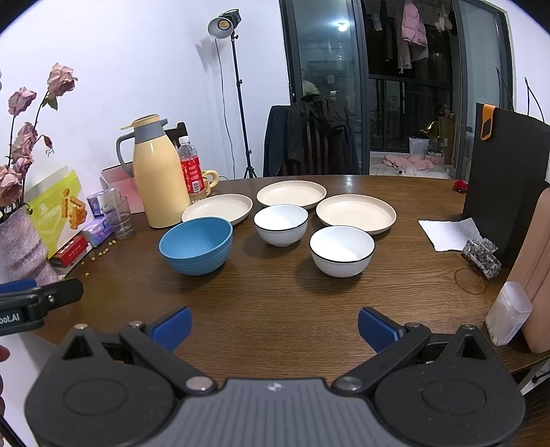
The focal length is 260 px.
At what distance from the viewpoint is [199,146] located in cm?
158.5

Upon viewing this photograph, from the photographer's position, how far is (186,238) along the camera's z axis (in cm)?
53.5

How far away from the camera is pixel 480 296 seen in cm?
35.3

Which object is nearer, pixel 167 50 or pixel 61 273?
pixel 61 273

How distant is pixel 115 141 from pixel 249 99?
4.134 feet

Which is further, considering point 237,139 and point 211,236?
point 237,139

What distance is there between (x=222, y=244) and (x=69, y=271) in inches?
19.97

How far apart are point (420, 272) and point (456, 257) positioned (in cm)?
12.1

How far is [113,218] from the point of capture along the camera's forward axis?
24.69 inches

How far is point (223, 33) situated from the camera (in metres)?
1.282

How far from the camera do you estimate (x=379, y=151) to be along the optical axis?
354.6 centimetres

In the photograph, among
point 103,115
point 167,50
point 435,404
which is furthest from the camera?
point 167,50

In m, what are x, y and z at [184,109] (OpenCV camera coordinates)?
(-0.569, -0.858, 1.347)

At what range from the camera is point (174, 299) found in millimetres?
441

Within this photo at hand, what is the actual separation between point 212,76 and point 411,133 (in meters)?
3.190

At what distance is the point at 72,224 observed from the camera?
57.5 centimetres

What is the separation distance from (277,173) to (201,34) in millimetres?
1340

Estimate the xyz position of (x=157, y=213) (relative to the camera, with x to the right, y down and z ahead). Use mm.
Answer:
(-331, -97, 659)

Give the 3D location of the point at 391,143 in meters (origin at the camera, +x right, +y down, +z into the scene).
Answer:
(1.816, -1.646, 3.491)

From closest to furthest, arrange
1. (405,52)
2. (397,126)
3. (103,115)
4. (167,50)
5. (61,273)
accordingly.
(61,273)
(103,115)
(167,50)
(405,52)
(397,126)

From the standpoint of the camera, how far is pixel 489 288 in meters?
0.363

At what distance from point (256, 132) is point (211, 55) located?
78.3 centimetres
